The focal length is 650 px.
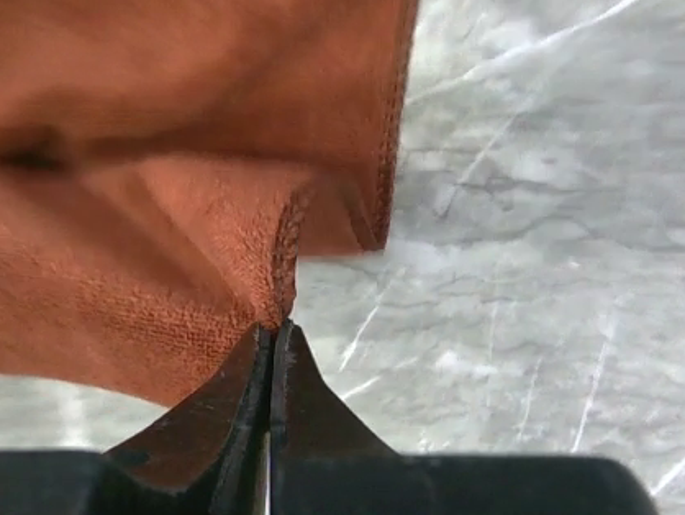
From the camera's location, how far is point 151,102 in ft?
0.657

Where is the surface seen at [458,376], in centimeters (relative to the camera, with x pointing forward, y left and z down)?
(25.0, -4.4, 4.5)

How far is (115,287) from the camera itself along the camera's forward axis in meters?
0.191

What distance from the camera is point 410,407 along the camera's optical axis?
0.256 metres

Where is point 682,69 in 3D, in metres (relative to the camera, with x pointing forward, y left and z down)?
(0.205, -0.104, -0.058)

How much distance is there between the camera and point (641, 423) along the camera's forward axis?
0.843 feet

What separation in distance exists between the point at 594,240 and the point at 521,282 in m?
0.028

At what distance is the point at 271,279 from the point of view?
16.3 centimetres

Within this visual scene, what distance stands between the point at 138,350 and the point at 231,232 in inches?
2.19

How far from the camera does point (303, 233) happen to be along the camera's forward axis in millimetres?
218

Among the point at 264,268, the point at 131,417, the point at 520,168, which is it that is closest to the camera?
the point at 264,268

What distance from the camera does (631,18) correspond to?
0.653 ft

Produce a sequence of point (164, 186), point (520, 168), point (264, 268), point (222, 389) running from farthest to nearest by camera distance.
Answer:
point (520, 168), point (164, 186), point (264, 268), point (222, 389)

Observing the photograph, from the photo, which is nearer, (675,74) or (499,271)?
(675,74)

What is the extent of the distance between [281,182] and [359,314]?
0.073 meters

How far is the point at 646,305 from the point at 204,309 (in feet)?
0.517

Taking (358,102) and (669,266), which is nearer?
(358,102)

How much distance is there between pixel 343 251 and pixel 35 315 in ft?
0.350

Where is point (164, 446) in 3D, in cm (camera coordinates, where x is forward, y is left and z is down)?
(7.8, 2.2, 2.3)

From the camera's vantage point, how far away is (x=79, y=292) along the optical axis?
0.196 metres

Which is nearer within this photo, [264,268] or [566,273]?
[264,268]

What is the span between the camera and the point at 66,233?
0.196 meters

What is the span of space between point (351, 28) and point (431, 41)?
0.084 feet
